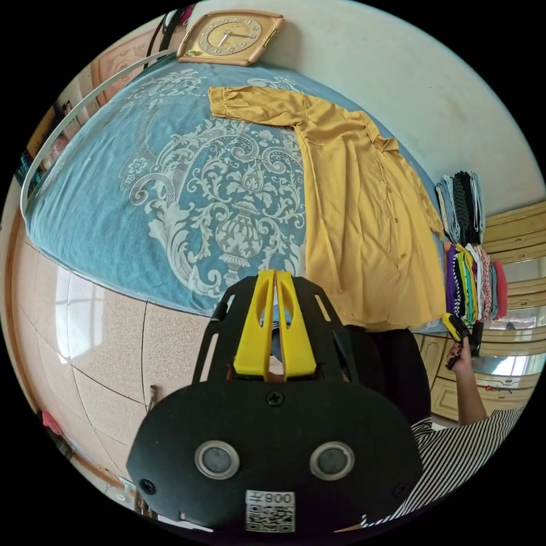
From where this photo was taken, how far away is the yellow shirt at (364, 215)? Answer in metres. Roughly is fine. I'd say 0.35 m.
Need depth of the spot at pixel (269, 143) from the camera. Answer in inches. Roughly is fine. Its depth is about 11 in.
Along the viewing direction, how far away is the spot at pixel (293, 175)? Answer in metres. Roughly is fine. Depth: 0.30 m.
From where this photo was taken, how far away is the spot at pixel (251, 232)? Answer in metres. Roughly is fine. Maybe 0.26 m.
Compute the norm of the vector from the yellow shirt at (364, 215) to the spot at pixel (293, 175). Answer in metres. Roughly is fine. My estimate is 0.21 m.
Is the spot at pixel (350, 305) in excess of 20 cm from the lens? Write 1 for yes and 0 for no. 1
